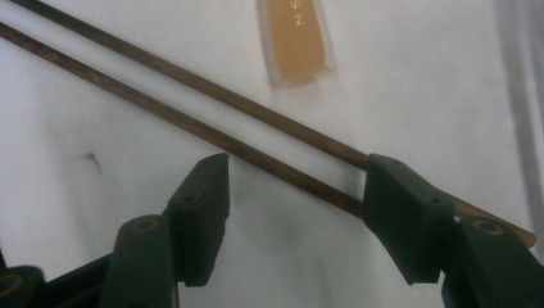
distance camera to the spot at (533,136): 12 cm
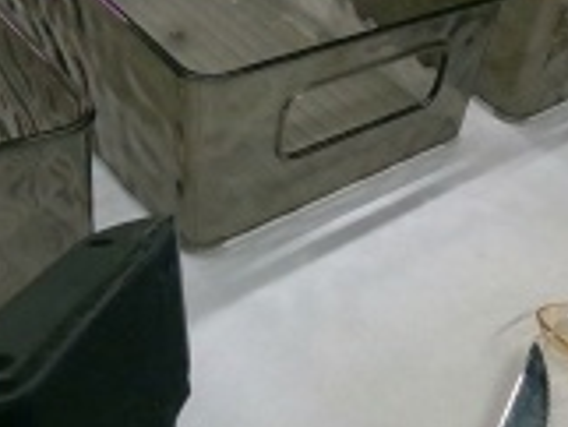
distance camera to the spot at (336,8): 40 cm
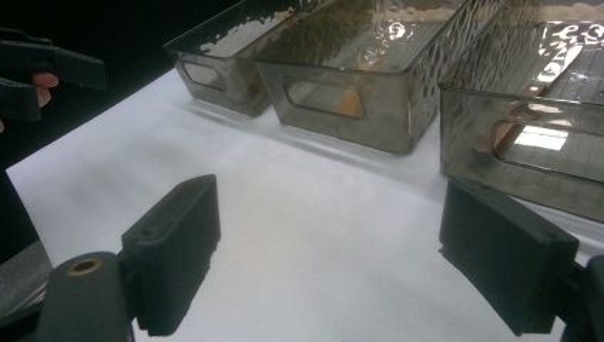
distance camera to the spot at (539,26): 33 cm
